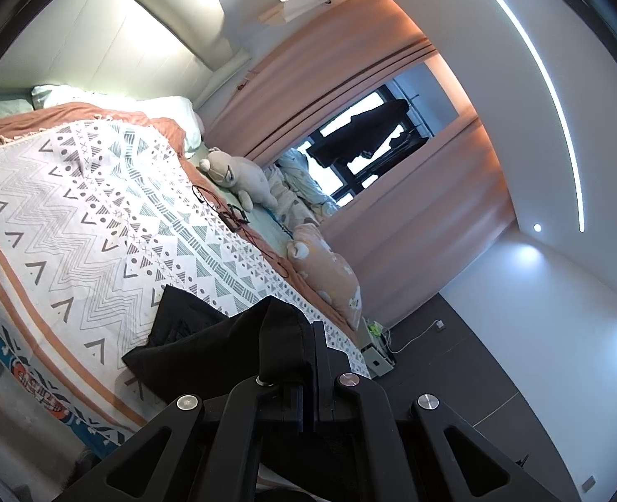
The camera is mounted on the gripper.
Q: Find the distance between point (270, 250) and the camera. I need it in feet. Tell me briefly.
A: Point (270, 250) is at a depth of 4 feet.
Q: How far is point (261, 157) to point (467, 383)? I need it in feet. Answer in a sentence.
A: A string stretched from point (261, 157) to point (467, 383) would measure 8 feet.
Q: Camera-to-point (430, 115) range? I need it in feet. Tell me briefly.
A: The picture puts point (430, 115) at a depth of 7 feet.
Q: Find the distance between point (467, 383) and the camera. I need it in feet. Tell me briefly.
A: Point (467, 383) appears at a camera distance of 5 feet.
